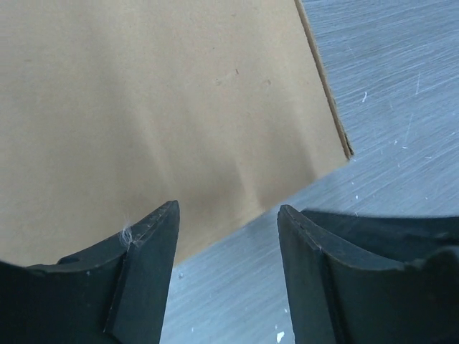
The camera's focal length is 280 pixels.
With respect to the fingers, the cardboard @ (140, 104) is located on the left.
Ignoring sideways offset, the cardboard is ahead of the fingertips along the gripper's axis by 2.0 inches.
